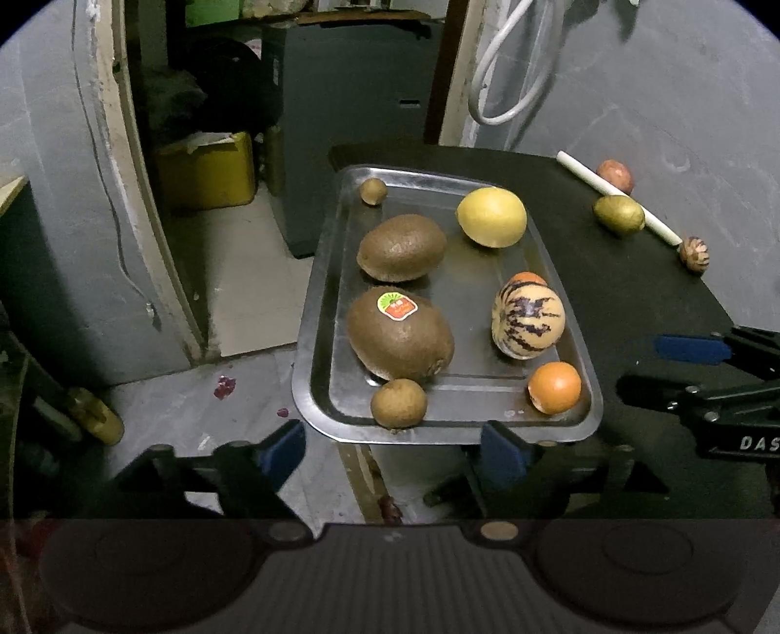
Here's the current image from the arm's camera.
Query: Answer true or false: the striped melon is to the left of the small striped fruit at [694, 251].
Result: True
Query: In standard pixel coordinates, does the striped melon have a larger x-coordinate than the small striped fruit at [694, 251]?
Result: No
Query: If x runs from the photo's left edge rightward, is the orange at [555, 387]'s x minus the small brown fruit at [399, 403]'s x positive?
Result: Yes
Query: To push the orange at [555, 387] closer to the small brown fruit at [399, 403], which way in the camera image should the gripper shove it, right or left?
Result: Left
